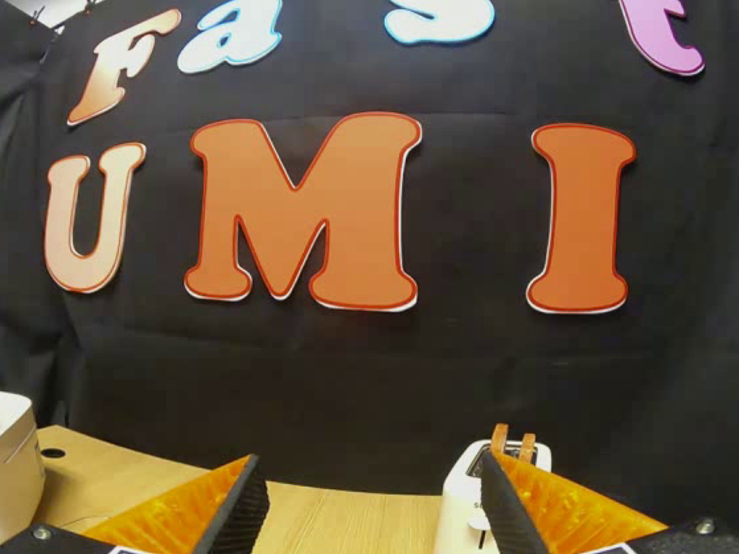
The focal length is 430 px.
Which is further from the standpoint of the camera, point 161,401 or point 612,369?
point 161,401

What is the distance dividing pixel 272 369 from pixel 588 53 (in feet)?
2.432

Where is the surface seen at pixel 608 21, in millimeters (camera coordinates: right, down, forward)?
(400, -484, 501)

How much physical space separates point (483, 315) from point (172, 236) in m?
0.489

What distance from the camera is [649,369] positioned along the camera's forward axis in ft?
1.710

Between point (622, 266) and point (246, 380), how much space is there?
585 mm

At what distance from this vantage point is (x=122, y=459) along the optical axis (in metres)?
0.648

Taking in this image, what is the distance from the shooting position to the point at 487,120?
1.757 ft

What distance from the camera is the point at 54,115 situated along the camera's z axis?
707mm

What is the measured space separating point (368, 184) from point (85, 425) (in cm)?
79.9

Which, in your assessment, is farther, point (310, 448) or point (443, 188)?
point (310, 448)

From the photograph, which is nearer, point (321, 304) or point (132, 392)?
point (321, 304)

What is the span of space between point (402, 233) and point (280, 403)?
34.3 centimetres

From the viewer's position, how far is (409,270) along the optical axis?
56.2 cm

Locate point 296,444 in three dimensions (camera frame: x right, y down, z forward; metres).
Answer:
(-0.117, 0.304, 0.623)

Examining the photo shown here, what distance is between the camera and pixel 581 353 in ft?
1.761

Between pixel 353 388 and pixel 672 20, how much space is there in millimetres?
924

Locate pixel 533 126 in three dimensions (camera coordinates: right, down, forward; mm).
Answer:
(228, -238, 526)

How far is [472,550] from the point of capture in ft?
1.194

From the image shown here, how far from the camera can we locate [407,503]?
58.9 centimetres

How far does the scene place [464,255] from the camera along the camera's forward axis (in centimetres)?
55.0
